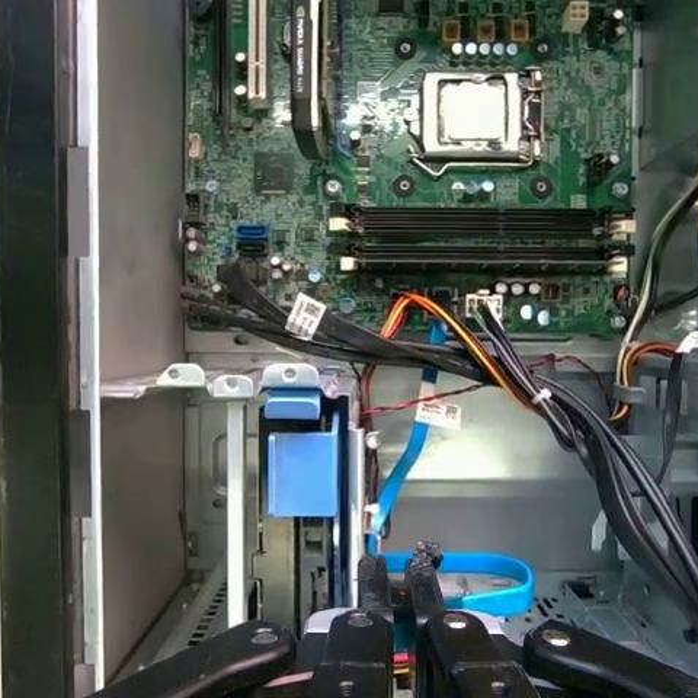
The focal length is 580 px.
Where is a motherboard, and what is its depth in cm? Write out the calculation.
Pixel: (386, 149)
Endpoints: (188, 167), (630, 167)
Size in pixels = 630 - 188 = 442 px
Real size ≈ 24.3 cm
Distance = focal length × real size / size in pixels = 580 × 24.3 / 442 = 31.9 cm
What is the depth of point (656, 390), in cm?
28.9
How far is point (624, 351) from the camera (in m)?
0.305
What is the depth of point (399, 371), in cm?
28.1
